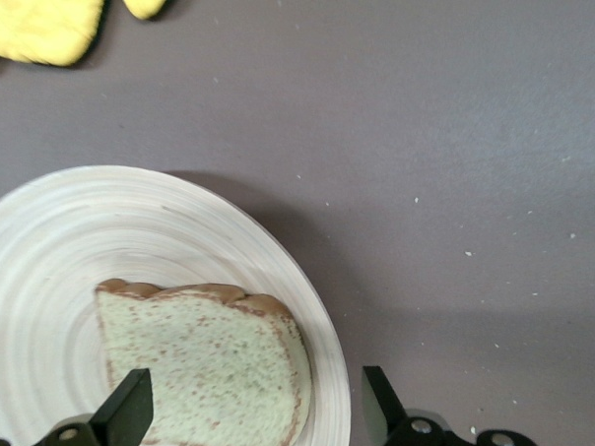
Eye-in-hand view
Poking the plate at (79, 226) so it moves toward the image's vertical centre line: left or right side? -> left
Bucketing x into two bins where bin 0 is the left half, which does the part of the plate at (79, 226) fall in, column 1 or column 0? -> column 0
